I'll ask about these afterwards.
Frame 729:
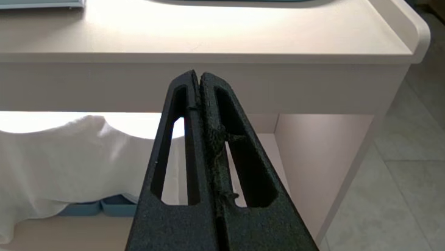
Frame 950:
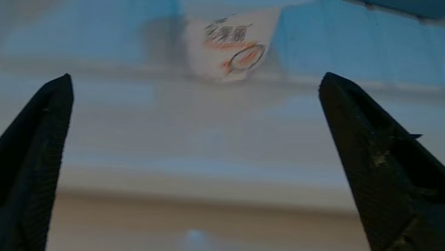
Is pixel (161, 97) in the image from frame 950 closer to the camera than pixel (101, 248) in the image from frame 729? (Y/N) Y.
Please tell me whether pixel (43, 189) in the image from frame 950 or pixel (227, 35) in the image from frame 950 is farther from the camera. pixel (227, 35) in the image from frame 950
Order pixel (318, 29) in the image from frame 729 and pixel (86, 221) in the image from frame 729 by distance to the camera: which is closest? pixel (318, 29) in the image from frame 729
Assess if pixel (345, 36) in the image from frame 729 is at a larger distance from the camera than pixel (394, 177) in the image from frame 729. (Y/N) N.
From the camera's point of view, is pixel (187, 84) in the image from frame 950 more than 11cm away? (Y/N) Y.
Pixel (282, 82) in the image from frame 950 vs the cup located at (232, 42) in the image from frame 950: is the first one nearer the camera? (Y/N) N.
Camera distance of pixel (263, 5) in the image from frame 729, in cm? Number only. 56.2
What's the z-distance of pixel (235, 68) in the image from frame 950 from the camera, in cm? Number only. 21.5
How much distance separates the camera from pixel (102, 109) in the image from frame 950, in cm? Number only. 20.6
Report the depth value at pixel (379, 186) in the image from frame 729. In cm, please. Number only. 152.0
